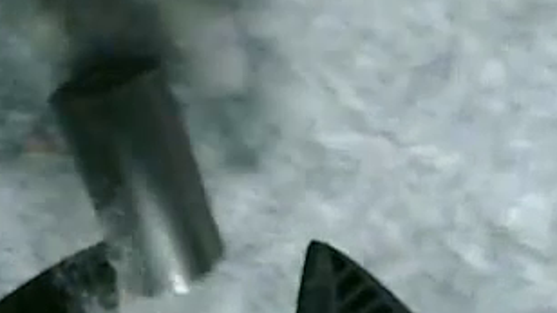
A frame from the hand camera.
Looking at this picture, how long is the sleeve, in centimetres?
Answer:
Around 3.8 centimetres.
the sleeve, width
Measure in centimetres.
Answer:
Around 1.7 centimetres.
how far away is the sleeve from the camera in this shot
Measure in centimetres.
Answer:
Around 12.2 centimetres.
